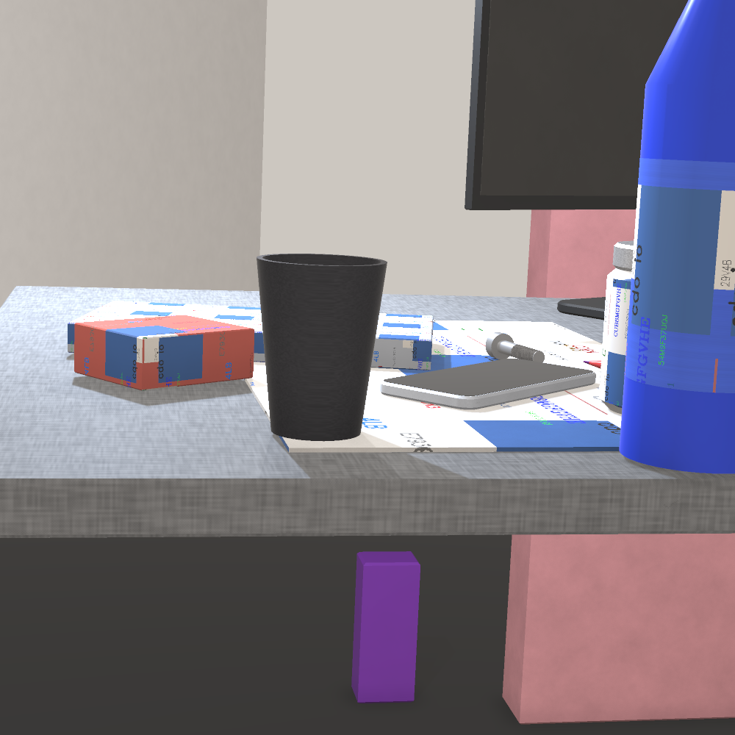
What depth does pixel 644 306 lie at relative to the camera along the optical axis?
0.695 m

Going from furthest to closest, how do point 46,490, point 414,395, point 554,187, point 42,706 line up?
point 42,706, point 554,187, point 414,395, point 46,490

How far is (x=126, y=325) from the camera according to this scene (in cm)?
88.0

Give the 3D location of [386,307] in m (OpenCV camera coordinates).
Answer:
(0.017, -0.056, 1.313)

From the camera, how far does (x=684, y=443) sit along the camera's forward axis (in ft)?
2.255

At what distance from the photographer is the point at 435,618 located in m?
2.790

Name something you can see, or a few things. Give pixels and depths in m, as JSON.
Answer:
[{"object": "phone", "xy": [487, 383], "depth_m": 0.867}, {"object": "box", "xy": [163, 351], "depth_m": 0.845}]

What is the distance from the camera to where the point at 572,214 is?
2167 mm

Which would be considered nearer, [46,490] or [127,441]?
[46,490]

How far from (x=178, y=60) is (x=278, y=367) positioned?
15.067 feet

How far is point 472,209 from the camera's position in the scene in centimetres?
112.7

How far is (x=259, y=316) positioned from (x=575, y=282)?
48.15 inches

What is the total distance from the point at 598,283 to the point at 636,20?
99.2 centimetres

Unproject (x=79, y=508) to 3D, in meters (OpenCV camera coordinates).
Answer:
(-0.130, 0.064, 0.637)

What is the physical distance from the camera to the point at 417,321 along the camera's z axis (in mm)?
1043

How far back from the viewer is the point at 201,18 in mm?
5262

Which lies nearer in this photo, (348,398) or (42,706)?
(348,398)

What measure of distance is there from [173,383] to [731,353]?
0.342 metres
